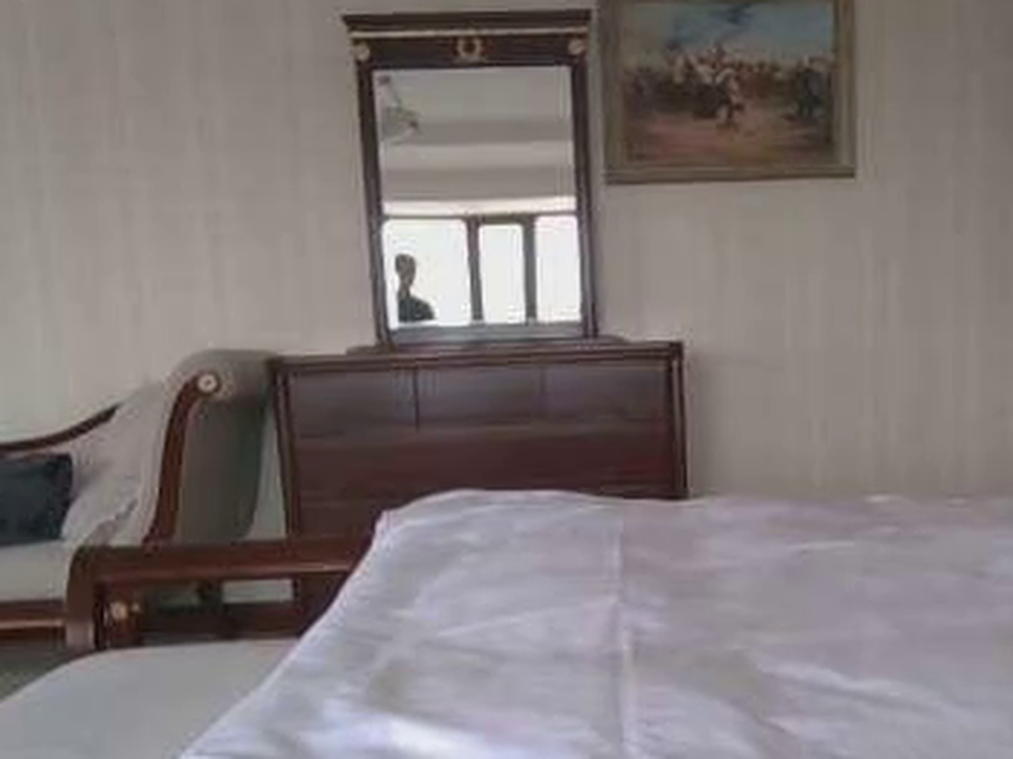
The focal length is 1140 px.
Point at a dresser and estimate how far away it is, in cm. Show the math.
Location: (385, 431)
Edges: (281, 451), (683, 408)
Span in pixels = sqrt((683 - 281)**2 + (451 - 408)**2) = 404 px
Real span ~ 113.9 cm
Distance = focal length * real span / span in pixels = 1140 * 113.9 / 404 = 321.4 cm
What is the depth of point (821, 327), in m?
3.756
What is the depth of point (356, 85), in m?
3.435
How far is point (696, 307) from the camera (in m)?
3.711
